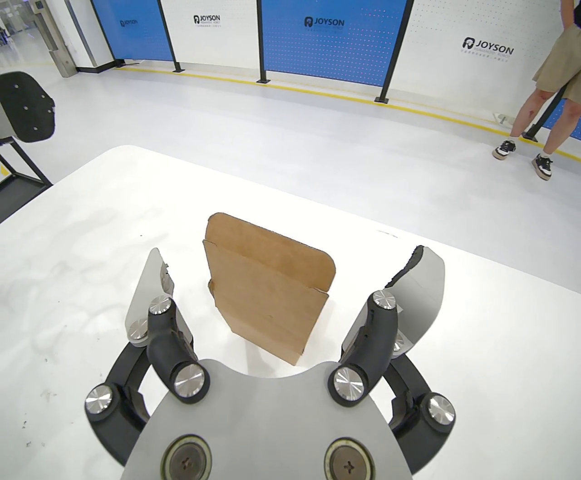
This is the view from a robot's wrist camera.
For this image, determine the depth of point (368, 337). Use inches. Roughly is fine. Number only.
3
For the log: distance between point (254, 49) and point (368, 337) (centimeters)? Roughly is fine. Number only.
320
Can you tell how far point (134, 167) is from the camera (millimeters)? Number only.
459
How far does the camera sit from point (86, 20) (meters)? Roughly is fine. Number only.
2.69
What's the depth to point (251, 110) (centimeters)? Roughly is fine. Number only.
214
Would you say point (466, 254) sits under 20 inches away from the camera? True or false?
true
